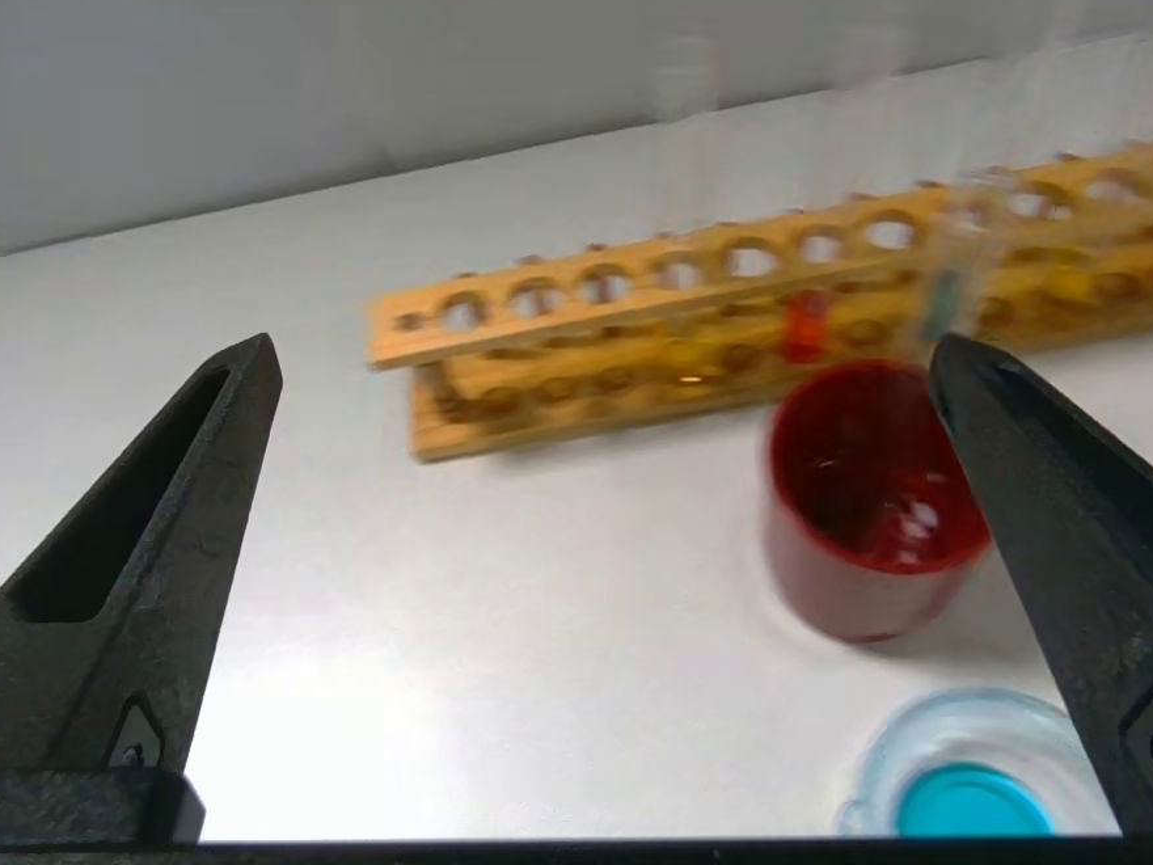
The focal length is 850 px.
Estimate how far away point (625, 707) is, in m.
0.337
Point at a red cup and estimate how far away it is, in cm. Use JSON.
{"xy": [874, 522], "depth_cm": 35.1}
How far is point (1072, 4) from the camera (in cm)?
49.5
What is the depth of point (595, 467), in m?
0.401
